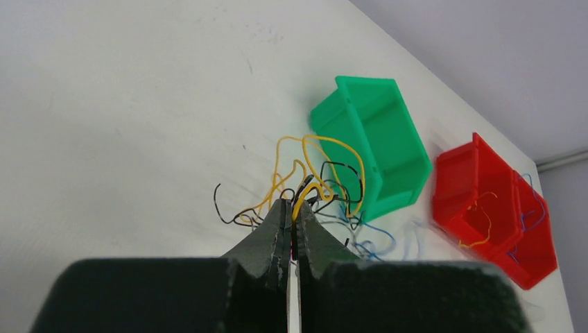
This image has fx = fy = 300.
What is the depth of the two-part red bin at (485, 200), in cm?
50.9
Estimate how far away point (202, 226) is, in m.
0.300
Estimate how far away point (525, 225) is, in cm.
58.9
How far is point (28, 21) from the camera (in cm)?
27.9
